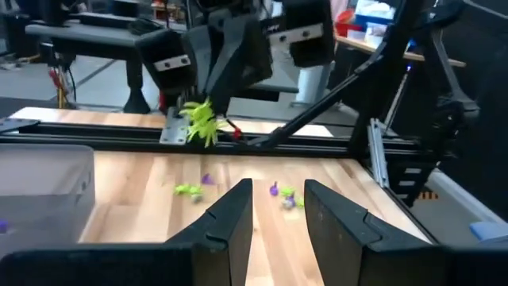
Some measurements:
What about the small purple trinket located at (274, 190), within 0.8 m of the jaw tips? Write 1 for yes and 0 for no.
1
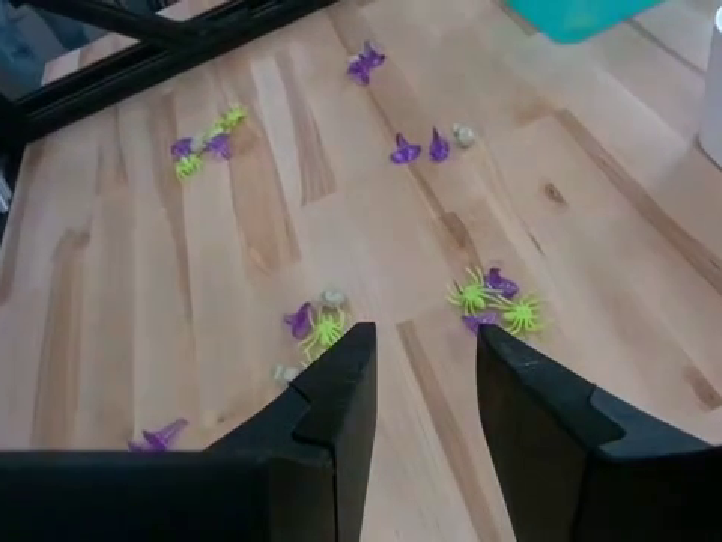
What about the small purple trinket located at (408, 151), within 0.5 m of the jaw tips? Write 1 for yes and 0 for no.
1
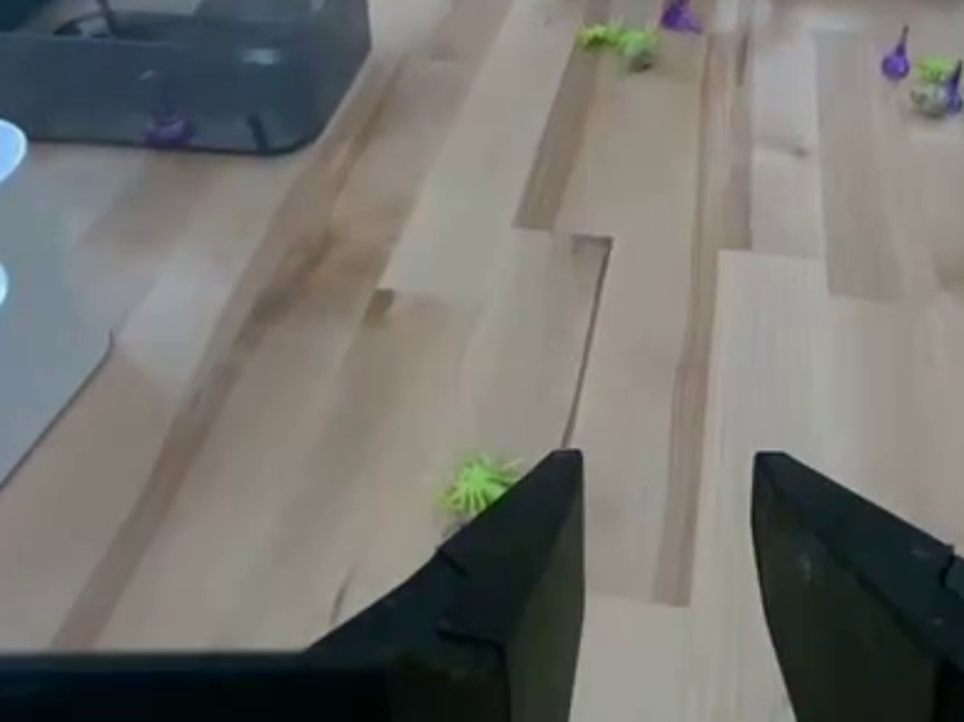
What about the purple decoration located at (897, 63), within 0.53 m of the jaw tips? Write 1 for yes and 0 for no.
1
